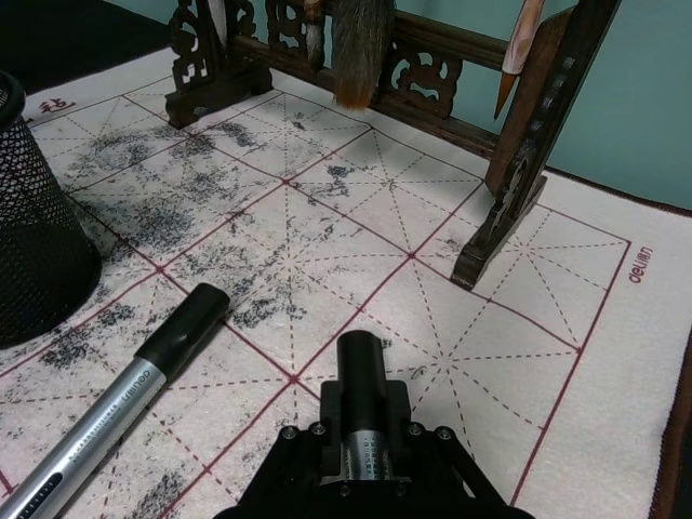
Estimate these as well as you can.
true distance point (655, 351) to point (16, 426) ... 288 millimeters.
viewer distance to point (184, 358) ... 187 millimeters.
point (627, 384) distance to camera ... 194 millimeters.
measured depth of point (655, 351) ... 206 millimeters.
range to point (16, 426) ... 171 millimeters.
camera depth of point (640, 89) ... 264 millimeters.
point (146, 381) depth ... 174 millimeters.
